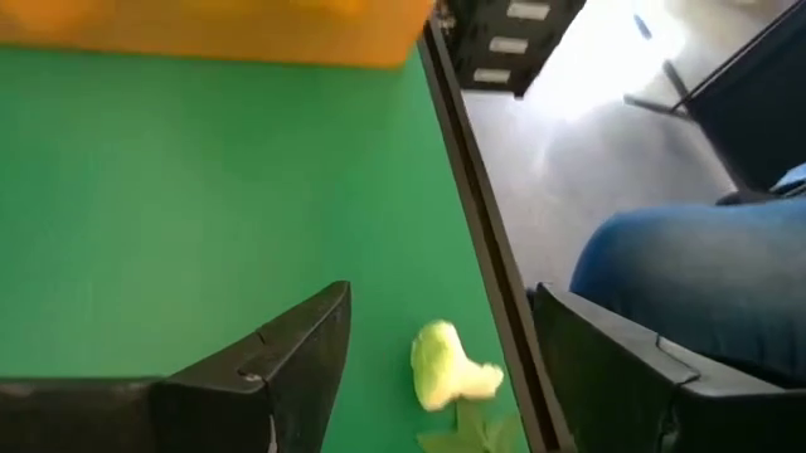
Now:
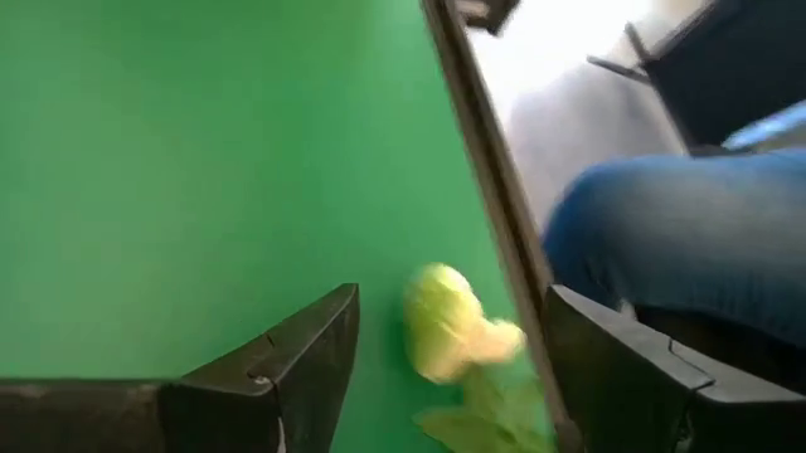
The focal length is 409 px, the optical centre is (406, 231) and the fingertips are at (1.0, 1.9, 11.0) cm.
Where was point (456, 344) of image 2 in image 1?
[448, 381]
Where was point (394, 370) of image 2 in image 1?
[403, 403]
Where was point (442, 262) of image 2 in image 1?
[443, 318]
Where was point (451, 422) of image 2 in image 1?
[446, 442]
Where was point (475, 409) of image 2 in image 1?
[466, 434]
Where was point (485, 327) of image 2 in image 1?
[474, 370]
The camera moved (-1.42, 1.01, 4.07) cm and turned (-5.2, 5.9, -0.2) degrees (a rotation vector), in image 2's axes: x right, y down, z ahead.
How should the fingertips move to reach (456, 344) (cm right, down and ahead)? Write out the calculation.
Same point in image 1: (448, 381)
Lens distortion: small
Corrected for the turn = (448, 381) rotated by (5.2, -5.9, 0.2) degrees = (405, 340)
Parallax in x = 405 - 456 = -51 px
Pixels from centre = 405 - 406 = -1 px
Depth = (focal length * move right - pixels from centre * move ahead) / parallax = (409 * (-1.42) - (-1) * 4.07) / (-51) = (-580.78 - (-4.07)) / (-51) = -576.71 / (-51) = 11.3 cm
Right of the camera = (x - centre x) * depth / focal length = (456 - 406) * 11.3 / 409 = 1.4 cm
Down from the camera = (y - centre y) * depth / focal length = (344 - 231) * 11.3 / 409 = 3.1 cm
Offset = (right, down, depth) - fingertips = (1.4, 3.1, 11.3) - (1.0, 1.9, 11.0) = (0.4, 1.2, 0.3) cm
Between the fingers? maybe
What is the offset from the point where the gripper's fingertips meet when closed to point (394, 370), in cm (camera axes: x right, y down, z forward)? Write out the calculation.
Same point in image 1: (403, 403)
Lens distortion: small
Corrected for the turn = (403, 403) rotated by (5.2, -5.9, 0.2) degrees = (361, 362)
Parallax in x = 361 - 394 = -33 px
Pixels from centre = 361 - 406 = -45 px
Depth = (focal length * move right - pixels from centre * move ahead) / parallax = (409 * (-1.42) - (-45) * 4.07) / (-33) = (-580.78 - (-183.15)) / (-33) = -397.63 / (-33) = 12.0 cm
Right of the camera = (x - centre x) * depth / focal length = (394 - 406) * 12.0 / 409 = -0.4 cm
Down from the camera = (y - centre y) * depth / focal length = (370 - 231) * 12.0 / 409 = 4.1 cm
Offset = (right, down, depth) - fingertips = (-0.4, 4.1, 12.0) - (1.0, 1.9, 11.0) = (-1.4, 2.2, 1.0) cm
Between the fingers? no
